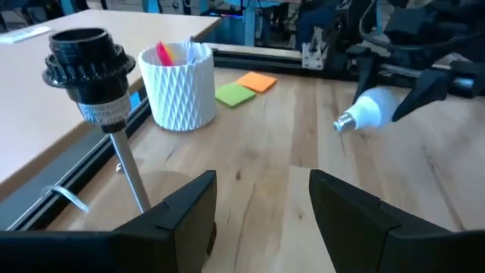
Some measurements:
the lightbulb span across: 48 mm.
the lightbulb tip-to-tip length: 76 mm.
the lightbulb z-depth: 341 mm.
